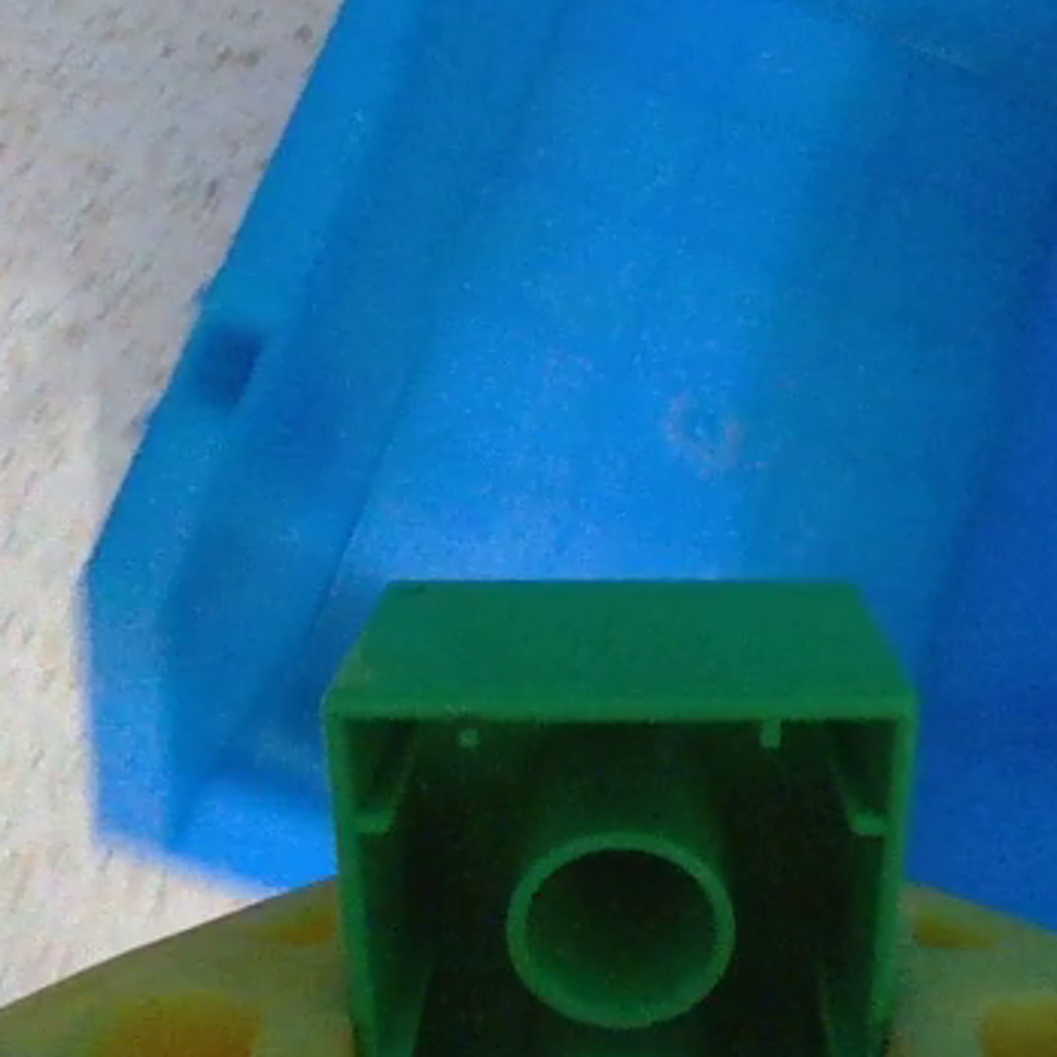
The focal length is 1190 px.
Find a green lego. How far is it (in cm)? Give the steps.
Pixel: (621, 800)
Edge pixels: (341, 911), (894, 911)
Size in pixels = 894 - 341 = 553 px
Real size ≈ 3.1 cm
Depth = focal length * real size / size in pixels = 1190 * 3.1 / 553 = 6.7 cm
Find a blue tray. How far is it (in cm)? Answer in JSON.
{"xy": [952, 192], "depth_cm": 28.0}
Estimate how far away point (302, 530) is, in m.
0.199
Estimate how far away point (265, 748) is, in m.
0.216
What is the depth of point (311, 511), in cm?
20.3
